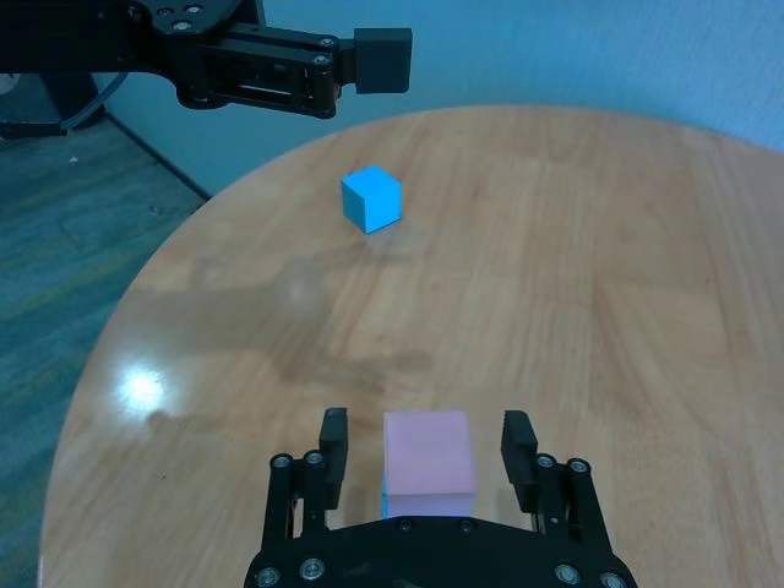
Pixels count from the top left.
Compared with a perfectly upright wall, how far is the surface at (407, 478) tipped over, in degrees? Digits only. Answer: 85
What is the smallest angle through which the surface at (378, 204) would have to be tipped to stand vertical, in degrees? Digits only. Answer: 3
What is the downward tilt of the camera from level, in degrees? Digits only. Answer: 46
